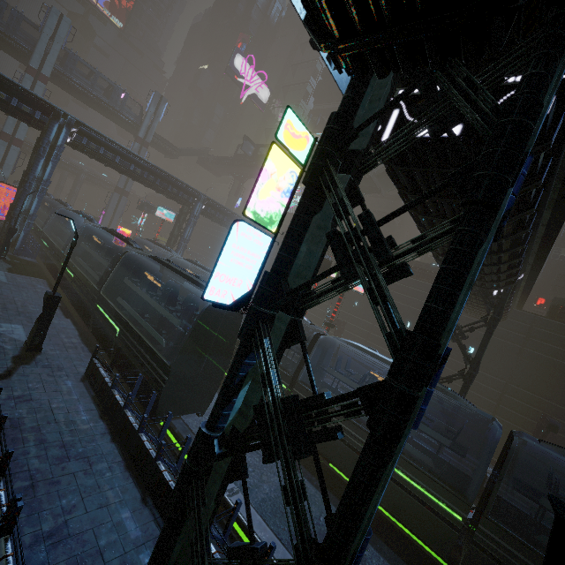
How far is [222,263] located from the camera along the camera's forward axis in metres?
4.20

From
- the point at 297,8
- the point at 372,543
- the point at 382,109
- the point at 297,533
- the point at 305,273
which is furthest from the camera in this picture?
the point at 372,543

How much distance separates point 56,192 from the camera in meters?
73.6

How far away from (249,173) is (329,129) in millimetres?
54304

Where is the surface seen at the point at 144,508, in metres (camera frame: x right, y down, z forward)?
(-3.48, 5.70, 7.11)

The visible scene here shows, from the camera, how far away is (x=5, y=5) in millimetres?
33750

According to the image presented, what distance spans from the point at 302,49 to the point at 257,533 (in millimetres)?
94813

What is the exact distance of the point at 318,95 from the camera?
59719mm

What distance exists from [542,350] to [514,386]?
3535mm

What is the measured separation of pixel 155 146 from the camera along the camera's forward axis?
52.2 meters

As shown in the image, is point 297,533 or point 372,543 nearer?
point 297,533

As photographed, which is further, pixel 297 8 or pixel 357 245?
pixel 297 8

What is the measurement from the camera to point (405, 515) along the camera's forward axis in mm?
10742

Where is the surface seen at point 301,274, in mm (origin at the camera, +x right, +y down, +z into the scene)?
(376, -149, 5598)

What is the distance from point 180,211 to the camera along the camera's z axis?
113 feet

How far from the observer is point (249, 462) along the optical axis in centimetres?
1206

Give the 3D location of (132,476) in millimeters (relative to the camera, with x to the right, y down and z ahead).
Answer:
(-4165, 5394, 7863)

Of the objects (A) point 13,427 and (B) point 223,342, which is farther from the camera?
(B) point 223,342

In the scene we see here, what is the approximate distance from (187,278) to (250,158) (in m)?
44.0

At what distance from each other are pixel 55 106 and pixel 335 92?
5131 cm

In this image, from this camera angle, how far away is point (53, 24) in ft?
119

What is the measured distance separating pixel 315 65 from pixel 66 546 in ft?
288

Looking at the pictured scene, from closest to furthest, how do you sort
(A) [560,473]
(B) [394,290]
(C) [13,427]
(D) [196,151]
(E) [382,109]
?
1. (E) [382,109]
2. (C) [13,427]
3. (A) [560,473]
4. (B) [394,290]
5. (D) [196,151]
